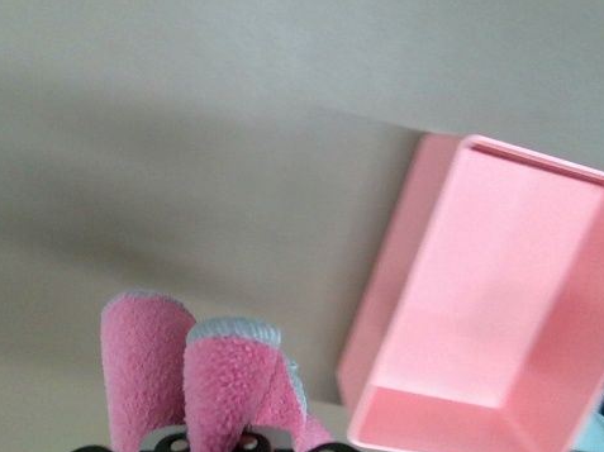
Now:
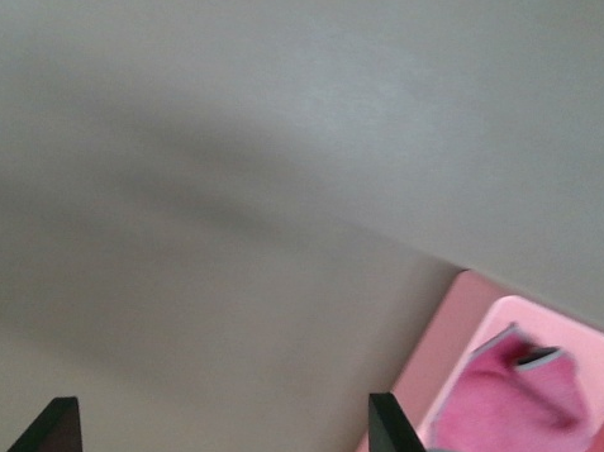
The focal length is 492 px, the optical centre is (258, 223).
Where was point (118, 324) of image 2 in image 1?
[98, 250]
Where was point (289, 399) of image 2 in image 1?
[281, 293]
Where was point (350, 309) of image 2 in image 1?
[324, 192]
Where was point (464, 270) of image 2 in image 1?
[426, 133]
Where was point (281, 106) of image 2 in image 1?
out of view
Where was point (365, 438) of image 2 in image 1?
[359, 316]
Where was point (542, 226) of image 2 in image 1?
[495, 76]
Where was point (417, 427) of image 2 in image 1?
[407, 283]
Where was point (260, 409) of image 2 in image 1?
[254, 308]
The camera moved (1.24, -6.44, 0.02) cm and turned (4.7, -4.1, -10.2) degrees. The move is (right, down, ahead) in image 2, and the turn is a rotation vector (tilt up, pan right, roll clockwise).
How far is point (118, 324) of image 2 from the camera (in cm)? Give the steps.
In image 1: (98, 250)
Lens distortion: small
Corrected for the turn = (98, 250) rotated by (-4.7, 4.1, 10.2) degrees = (129, 264)
Disparity in y = 264 - 324 = -60 px
Pixels from centre = 264 - 223 = 41 px
Depth = (focal length * move down - pixels from centre * move ahead) / disparity = (492 * (-6.44) - 41 * 0.02) / (-60) = (-3168.48 - 0.82) / (-60) = -3169.3 / (-60) = 52.8 cm
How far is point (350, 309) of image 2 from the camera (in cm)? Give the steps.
In image 1: (324, 192)
Lens distortion: small
Corrected for the turn = (324, 192) rotated by (-4.7, 4.1, 10.2) degrees = (361, 248)
Disparity in y = 248 - 309 = -61 px
Pixels from centre = 248 - 223 = 25 px
Depth = (focal length * move down - pixels from centre * move ahead) / disparity = (492 * (-6.44) - 25 * 0.02) / (-61) = (-3168.48 - 0.5) / (-61) = -3168.98 / (-61) = 52.0 cm
